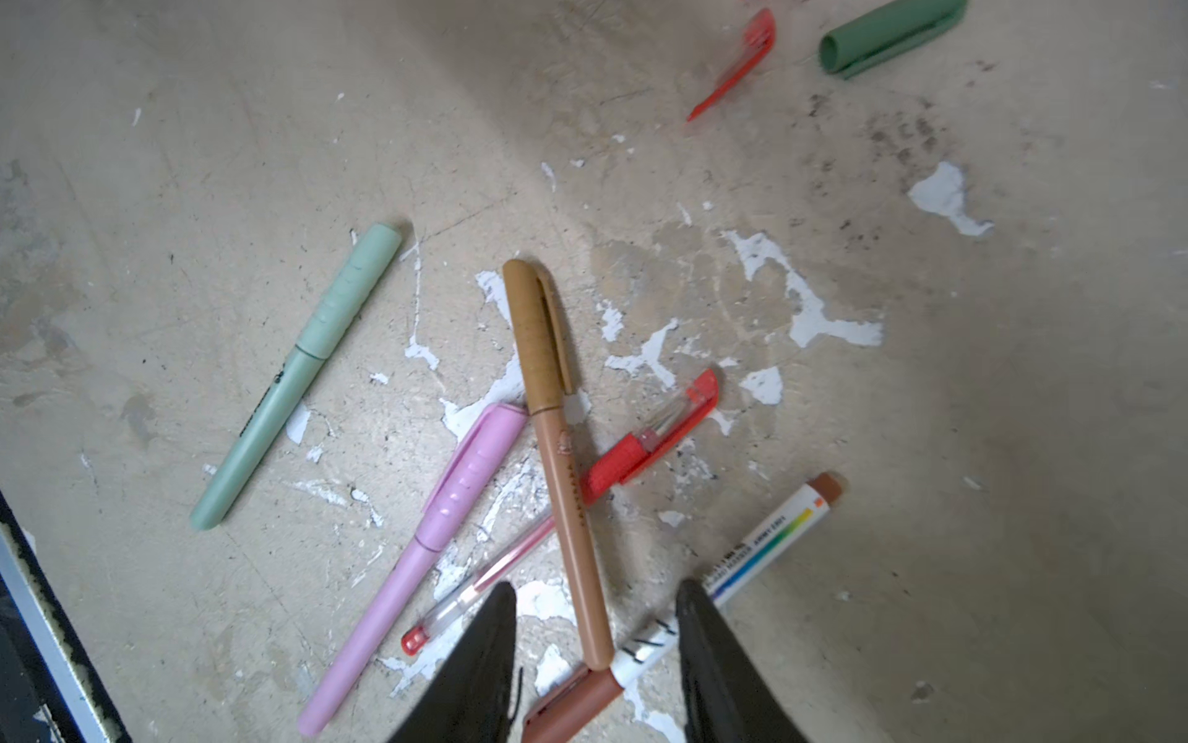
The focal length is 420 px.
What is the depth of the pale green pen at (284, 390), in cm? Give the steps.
True size ≈ 13.7 cm
Edge pixels: (196, 528), (391, 226)
Size in pixels = √((391 - 196)² + (528 - 226)²) = 359 px
Depth = focal length × true size / size in pixels = 420 × 13.7 / 359 = 16.0 cm
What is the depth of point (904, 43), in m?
0.164
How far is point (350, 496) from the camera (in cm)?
17.0
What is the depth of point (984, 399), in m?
0.152
